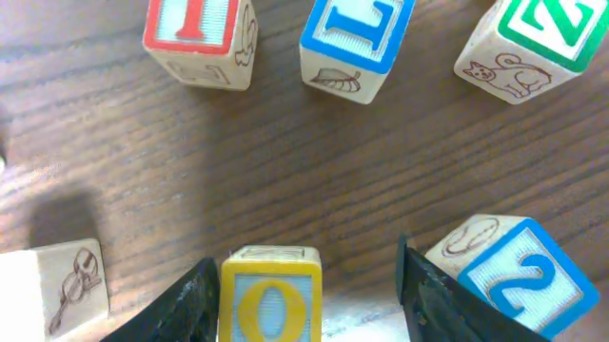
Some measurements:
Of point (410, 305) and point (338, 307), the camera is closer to point (410, 305).
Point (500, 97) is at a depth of 122 millimeters.
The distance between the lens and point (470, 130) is 123 millimeters.
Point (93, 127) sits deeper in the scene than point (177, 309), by 61 millimeters.
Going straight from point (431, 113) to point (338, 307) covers 84 millimeters.
